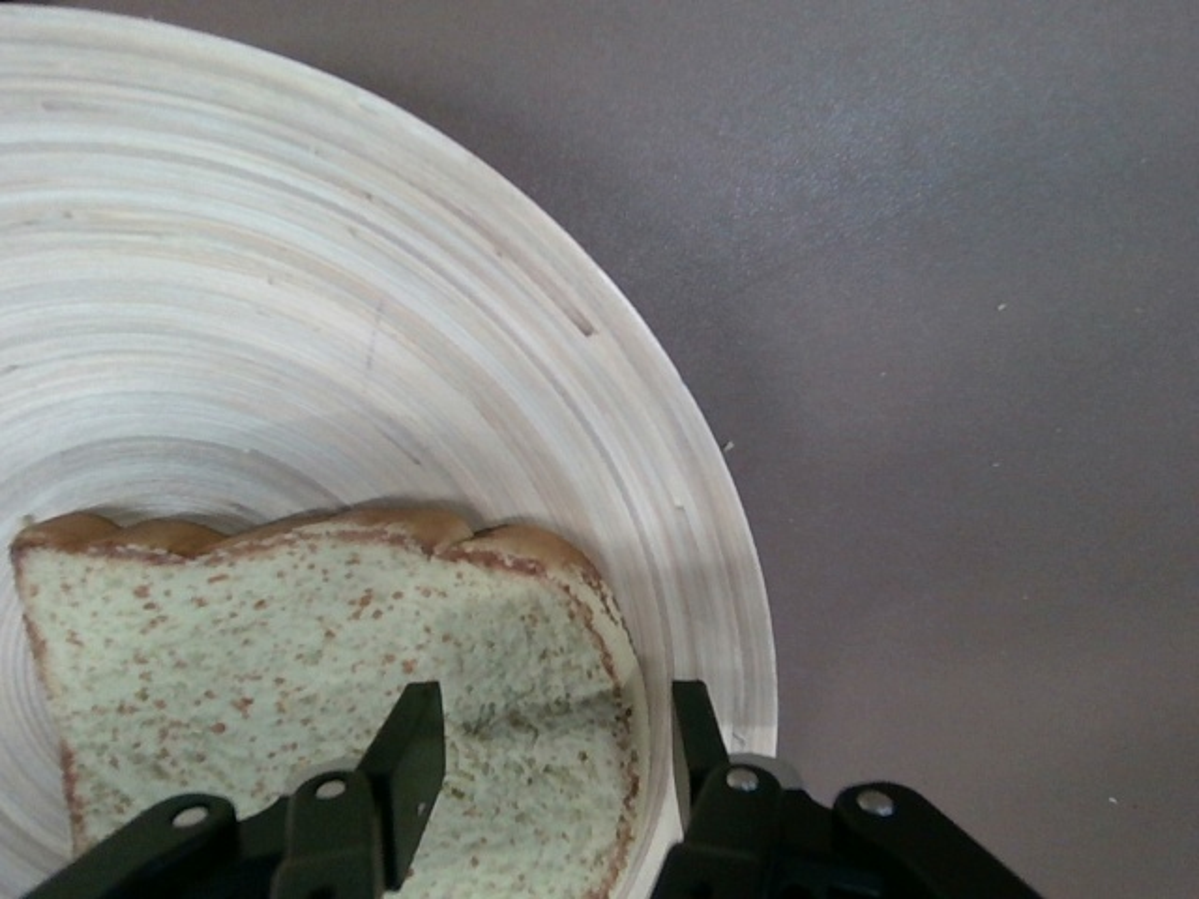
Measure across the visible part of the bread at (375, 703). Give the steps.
Physical size ≈ 14.2 cm
Endpoints: (51, 707), (643, 701)
Size in the image = √((643 − 51)² + (707 − 701)²) = 592 px
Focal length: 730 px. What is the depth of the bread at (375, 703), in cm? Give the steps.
Depth = focal length × physical size / size in the image = 730 × 14.2 / 592 = 17.5 cm
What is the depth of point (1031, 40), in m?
0.19
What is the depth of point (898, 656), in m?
0.21
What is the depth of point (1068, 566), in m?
0.21
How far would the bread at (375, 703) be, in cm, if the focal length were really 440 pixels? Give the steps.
Depth = focal length × physical size / size in the image = 440 × 14.2 / 592 = 10.6 cm
